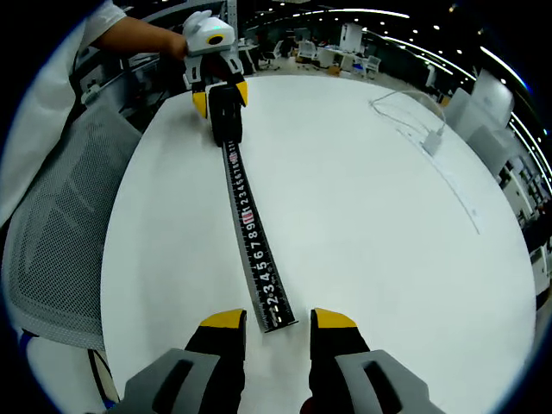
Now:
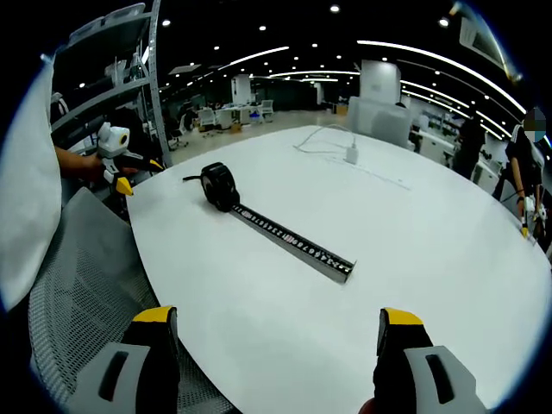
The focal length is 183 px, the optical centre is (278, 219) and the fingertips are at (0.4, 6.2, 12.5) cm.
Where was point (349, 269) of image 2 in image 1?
[283, 322]
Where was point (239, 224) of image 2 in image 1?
[218, 165]
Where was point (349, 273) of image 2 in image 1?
[282, 328]
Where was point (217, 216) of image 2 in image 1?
[207, 148]
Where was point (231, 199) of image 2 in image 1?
[232, 134]
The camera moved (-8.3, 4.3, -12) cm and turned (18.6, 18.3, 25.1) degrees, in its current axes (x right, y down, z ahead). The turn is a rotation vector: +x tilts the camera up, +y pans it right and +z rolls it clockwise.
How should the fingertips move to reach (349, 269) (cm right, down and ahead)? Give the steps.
Match in image 1: (283, 322)
Lens distortion: large, but it has little effect on this depth
Without the rotation = (283, 322) rotated by (-18.6, -18.3, -25.1) degrees = (290, 418)
Parallax in y = 418 - 269 = 149 px
Pixels from centre = 418 - 219 = 199 px
Depth = (focal length * move down - pixels from centre * move ahead) / parallax = (183 * 4.3 - 199 * (-12)) / 149 = (786.9 - (-2388)) / 149 = 3174.9 / 149 = 21.3 cm
Right of the camera: about 8.9 cm
Down from the camera: about 6.3 cm
From the fingertips = (right, down, depth) - fingertips = (8.9, 6.3, 21.3) - (0.4, 6.2, 12.5) = (8.5, 0.1, 8.8) cm
Between the fingers? no
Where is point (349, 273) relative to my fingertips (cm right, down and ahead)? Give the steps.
Match in image 1: (282, 328)
Lens distortion: large, but it has little effect on this depth
Without the rotation = (282, 328) rotated by (-18.6, -18.3, -25.1) degrees = (293, 427)
Parallax in y = 427 - 273 = 154 px
Pixels from centre = 427 - 219 = 208 px
Depth = (focal length * move down - pixels from centre * move ahead) / parallax = (183 * 4.3 - 208 * (-12)) / 154 = (786.9 - (-2496)) / 154 = 3282.9 / 154 = 21.3 cm
Right of the camera: about 9.1 cm
Down from the camera: about 6.9 cm
From the fingertips = (right, down, depth) - fingertips = (9.1, 6.9, 21.3) - (0.4, 6.2, 12.5) = (8.7, 0.7, 8.8) cm
Between the fingers? no
